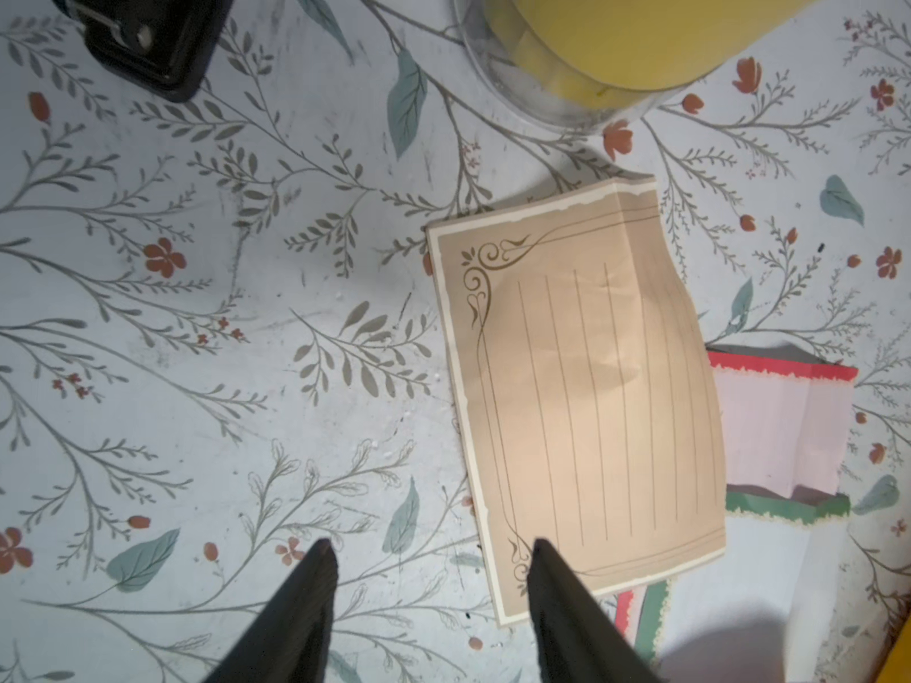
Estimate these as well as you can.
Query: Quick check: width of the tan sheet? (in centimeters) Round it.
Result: 13 centimetres
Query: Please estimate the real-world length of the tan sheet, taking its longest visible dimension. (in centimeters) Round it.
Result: 19 centimetres
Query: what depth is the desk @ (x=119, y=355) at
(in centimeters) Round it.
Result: 15 centimetres
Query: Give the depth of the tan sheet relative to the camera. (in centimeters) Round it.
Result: 17 centimetres
